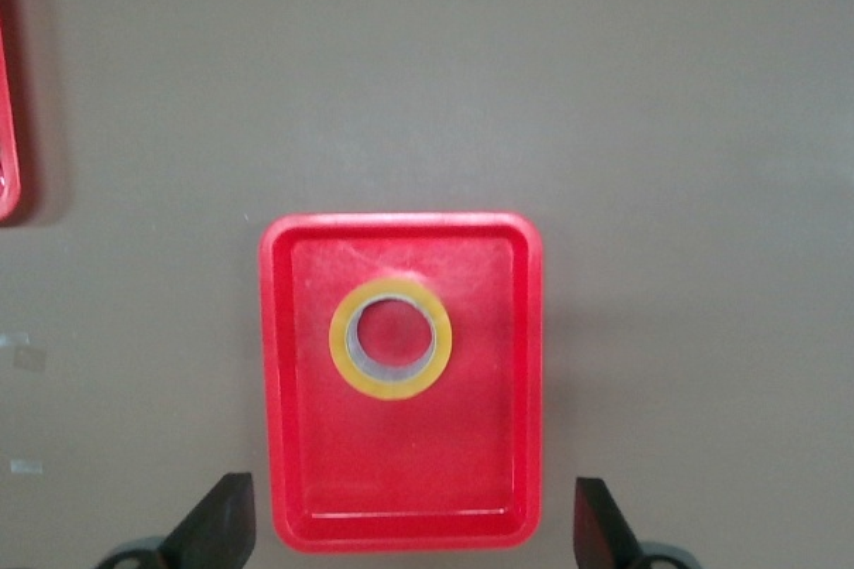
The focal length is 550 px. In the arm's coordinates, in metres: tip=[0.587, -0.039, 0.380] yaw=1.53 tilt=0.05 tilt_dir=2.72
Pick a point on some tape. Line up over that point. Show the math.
Tape: pixel (377, 380)
Where the gripper would land: (433, 330)
Error right in the image ≈ -0.052 m
Error up in the image ≈ -0.045 m
Image right, in the arm's axes = (cos(yaw), sin(yaw)) = (cos(1.53), sin(1.53)) = (0.041, 0.999)
Image up, in the arm's axes = (-sin(yaw), cos(yaw)) = (-0.999, 0.041)
Move = error right × image right + error up × image up = -0.052 × (0.041, 0.999) + (-0.045) × (-0.999, 0.041) = (0.043, -0.054) m
New position = tip + move = (0.587, -0.039) + (0.043, -0.054) = (0.630, -0.093) m
Distance to move = √(0.043² + (-0.054)²) = 0.069 m
Lined up before the move (within 0.02 m)? 0.069 ≥ 0.02, so no
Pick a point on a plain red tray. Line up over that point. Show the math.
Plain red tray: pixel (434, 469)
Where the gripper would land: (433, 330)
Error right in the image ≈ -0.003 m
Error up in the image ≈ -0.152 m
Image right, in the arm's axes = (cos(yaw), sin(yaw)) = (cos(1.53), sin(1.53)) = (0.041, 0.999)
Image up, in the arm's axes = (-sin(yaw), cos(yaw)) = (-0.999, 0.041)
Move = error right × image right + error up × image up = -0.003 × (0.041, 0.999) + (-0.152) × (-0.999, 0.041) = (0.152, -0.009) m
New position = tip + move = (0.587, -0.039) + (0.152, -0.009) = (0.739, -0.048) m
Distance to move = √(0.152² + (-0.009)²) = 0.152 m
Lined up before the move (within 0.02 m)? 0.152 ≥ 0.02, so no
